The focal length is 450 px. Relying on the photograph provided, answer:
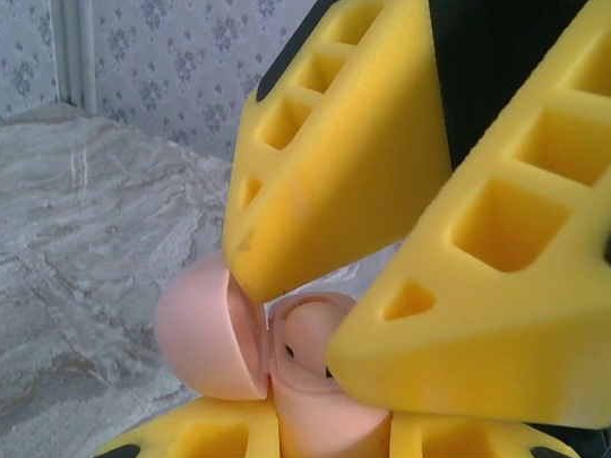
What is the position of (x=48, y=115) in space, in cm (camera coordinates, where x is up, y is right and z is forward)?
(16.5, -37.6, 65.6)

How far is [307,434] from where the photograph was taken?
6.6cm

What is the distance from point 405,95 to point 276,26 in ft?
1.982

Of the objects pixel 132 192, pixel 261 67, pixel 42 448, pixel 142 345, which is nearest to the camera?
pixel 42 448

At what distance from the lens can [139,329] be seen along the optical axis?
38.9 centimetres

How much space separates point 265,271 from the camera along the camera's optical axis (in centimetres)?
7.3

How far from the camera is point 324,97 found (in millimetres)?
74

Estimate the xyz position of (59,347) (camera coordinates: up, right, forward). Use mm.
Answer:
(-95, -197, 357)

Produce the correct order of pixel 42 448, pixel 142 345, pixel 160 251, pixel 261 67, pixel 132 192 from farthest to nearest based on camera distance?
pixel 261 67 > pixel 132 192 > pixel 160 251 > pixel 142 345 > pixel 42 448

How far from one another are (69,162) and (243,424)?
0.595 m

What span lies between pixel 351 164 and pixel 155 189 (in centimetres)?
53.3

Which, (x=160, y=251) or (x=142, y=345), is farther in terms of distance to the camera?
(x=160, y=251)

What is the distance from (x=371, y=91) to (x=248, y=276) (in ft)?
0.119

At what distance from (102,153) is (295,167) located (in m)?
0.610

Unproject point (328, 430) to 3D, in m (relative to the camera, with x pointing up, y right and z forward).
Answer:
(-0.030, 0.003, 0.066)

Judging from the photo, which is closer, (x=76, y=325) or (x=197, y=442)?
(x=197, y=442)

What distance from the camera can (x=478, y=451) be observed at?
66 mm

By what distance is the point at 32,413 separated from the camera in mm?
311

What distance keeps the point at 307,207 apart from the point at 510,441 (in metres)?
0.046

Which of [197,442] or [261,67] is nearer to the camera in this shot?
[197,442]

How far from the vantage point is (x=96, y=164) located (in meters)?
0.583

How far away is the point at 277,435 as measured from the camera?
65 mm

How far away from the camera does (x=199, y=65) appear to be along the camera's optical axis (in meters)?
0.684
